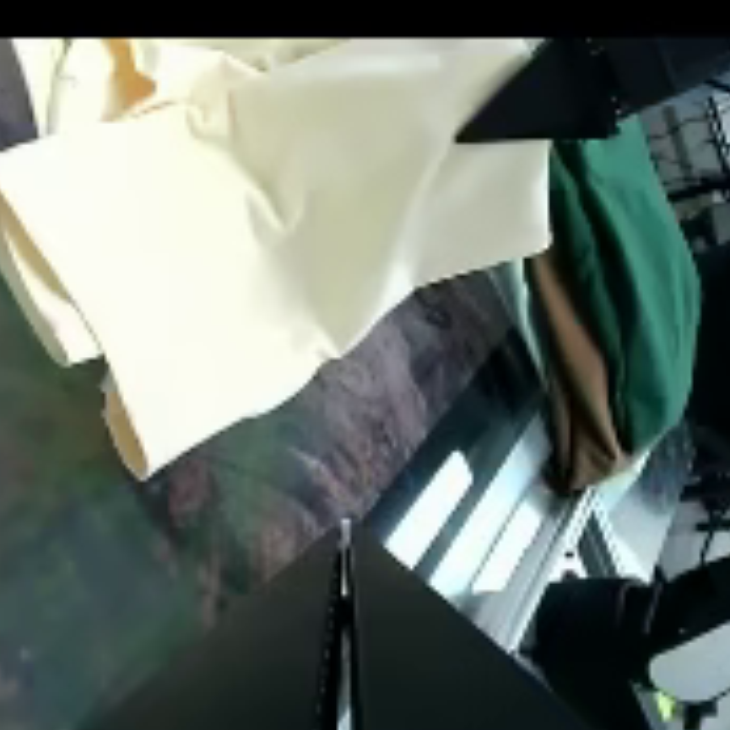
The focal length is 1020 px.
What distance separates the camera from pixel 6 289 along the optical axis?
0.498m

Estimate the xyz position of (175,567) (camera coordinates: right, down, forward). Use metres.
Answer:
(-0.106, 0.113, 0.559)

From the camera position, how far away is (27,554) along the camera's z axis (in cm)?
48.2

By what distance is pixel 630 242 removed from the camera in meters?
0.893

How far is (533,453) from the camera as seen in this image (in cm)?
91.7

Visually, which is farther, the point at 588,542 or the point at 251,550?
the point at 588,542

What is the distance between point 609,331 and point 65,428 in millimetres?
551

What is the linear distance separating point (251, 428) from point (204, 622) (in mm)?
125

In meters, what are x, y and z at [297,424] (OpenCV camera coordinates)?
(-0.045, 0.039, 0.668)

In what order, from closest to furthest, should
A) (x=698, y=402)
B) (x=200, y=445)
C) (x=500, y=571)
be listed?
(x=200, y=445) → (x=500, y=571) → (x=698, y=402)

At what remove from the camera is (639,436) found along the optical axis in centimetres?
96.9

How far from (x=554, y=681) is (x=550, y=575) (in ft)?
0.290

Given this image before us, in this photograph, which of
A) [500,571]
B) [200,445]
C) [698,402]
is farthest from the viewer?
[698,402]

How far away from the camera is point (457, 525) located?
0.799 m

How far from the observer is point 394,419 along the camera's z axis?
76.2 cm

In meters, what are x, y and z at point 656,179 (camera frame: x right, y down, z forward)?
(0.274, -0.175, 0.969)

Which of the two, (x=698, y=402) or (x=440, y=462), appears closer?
(x=440, y=462)

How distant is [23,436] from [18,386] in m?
0.025

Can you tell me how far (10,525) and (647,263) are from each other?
0.630m

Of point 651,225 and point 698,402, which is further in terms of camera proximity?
point 698,402

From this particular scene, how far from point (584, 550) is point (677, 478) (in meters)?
0.334

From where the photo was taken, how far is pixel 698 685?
763 millimetres

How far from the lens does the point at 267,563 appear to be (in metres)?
0.622
